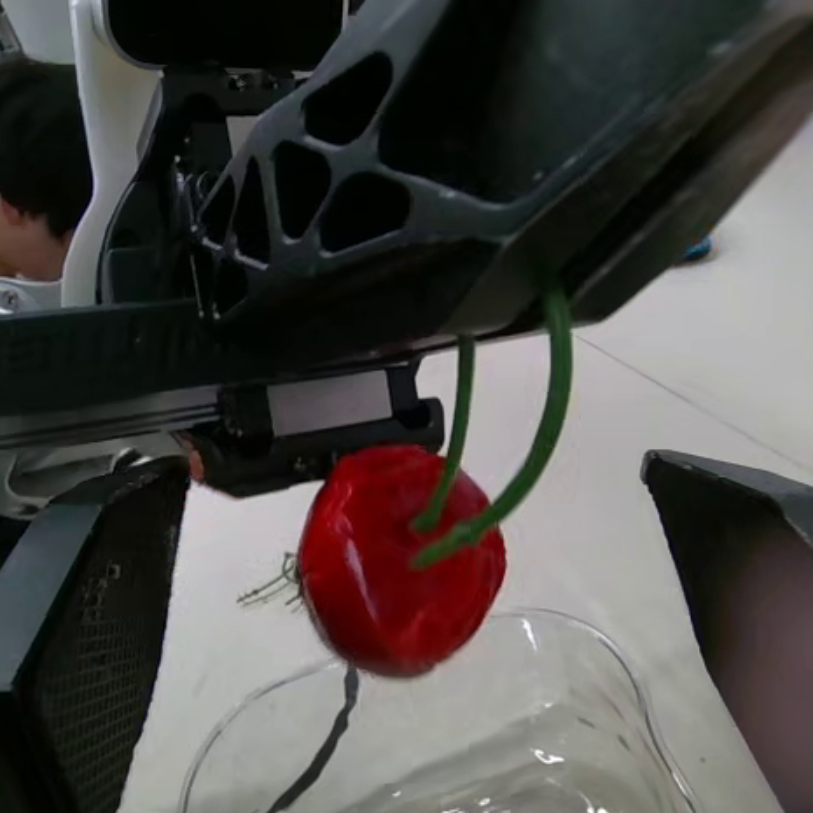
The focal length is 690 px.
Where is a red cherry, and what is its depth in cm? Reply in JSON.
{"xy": [394, 619], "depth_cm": 8.1}
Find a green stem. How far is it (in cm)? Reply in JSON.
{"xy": [429, 520], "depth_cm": 8.5}
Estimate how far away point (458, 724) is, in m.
0.30
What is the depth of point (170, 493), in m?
0.08
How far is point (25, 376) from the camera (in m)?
0.09
